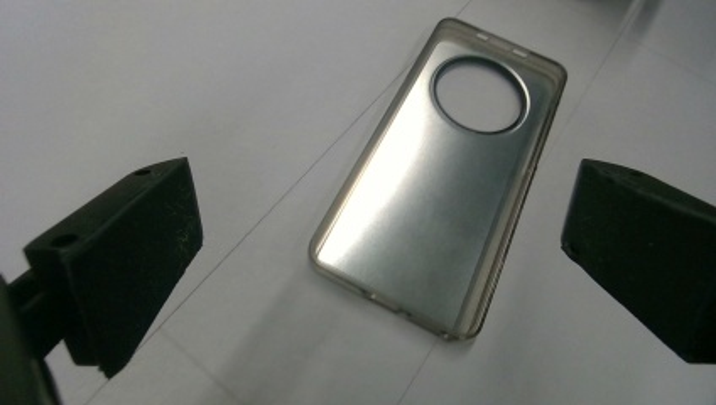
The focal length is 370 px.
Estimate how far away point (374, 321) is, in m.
0.155
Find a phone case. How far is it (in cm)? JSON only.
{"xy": [439, 183], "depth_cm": 18.4}
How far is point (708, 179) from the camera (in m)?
0.201
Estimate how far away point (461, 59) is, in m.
0.218
